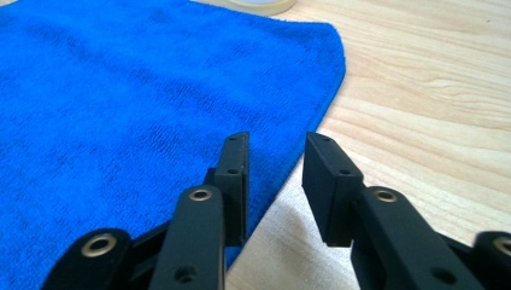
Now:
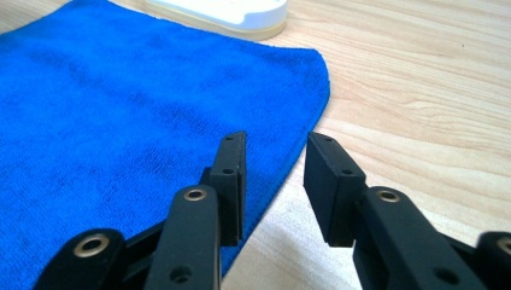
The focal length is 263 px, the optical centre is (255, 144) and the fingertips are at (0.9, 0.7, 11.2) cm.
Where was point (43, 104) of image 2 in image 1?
[42, 80]
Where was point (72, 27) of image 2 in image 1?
[71, 1]
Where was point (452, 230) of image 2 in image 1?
[480, 214]
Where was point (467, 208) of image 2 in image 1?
[495, 191]
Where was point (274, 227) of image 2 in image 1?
[287, 209]
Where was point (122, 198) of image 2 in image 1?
[125, 178]
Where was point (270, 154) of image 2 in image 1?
[282, 132]
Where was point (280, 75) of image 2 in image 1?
[292, 51]
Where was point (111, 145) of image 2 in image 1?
[113, 123]
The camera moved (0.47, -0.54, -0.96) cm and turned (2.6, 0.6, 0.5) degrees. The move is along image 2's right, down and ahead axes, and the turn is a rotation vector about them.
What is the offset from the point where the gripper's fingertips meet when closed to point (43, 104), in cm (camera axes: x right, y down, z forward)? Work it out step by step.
Same point in image 1: (42, 80)
Lens distortion: small
Corrected for the turn = (42, 80) rotated by (-2.6, -0.6, -0.5) degrees = (39, 94)
Parallax in y = 94 - 104 = -10 px
Pixels from centre = 94 - 144 = -50 px
Depth = (focal length * move down - pixels from centre * move ahead) / parallax = (263 * (-0.54) - (-50) * (-0.96)) / (-10) = (-142.02 - 48) / (-10) = -190.02 / (-10) = 19.0 cm
Right of the camera = (x - centre x) * depth / focal length = (43 - 255) * 19.0 / 263 = -15.3 cm
Down from the camera = (y - centre y) * depth / focal length = (104 - 144) * 19.0 / 263 = -2.9 cm
From the fingertips = (right, down, depth) - fingertips = (-15.3, -2.9, 19.0) - (0.9, 0.7, 11.2) = (-16.2, -3.6, 7.8) cm
Would closing now pinch that exact spot? no
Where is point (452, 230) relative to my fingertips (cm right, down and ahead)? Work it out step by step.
Same point in image 1: (480, 214)
Lens distortion: small
Corrected for the turn = (480, 214) rotated by (-2.6, -0.6, -0.5) degrees = (479, 224)
Parallax in x = 479 - 452 = 27 px
Pixels from centre = 479 - 255 = 224 px
Depth = (focal length * move right - pixels from centre * move ahead) / parallax = (263 * 0.47 - 224 * (-0.96)) / 27 = (123.61 - (-215.04)) / 27 = 338.65 / 27 = 12.5 cm
Right of the camera ≈ 9.5 cm
Down from the camera ≈ 4.1 cm
From the fingertips = (right, down, depth) - fingertips = (9.5, 4.1, 12.5) - (0.9, 0.7, 11.2) = (8.6, 3.4, 1.3) cm
Would closing now pinch that exact spot? no
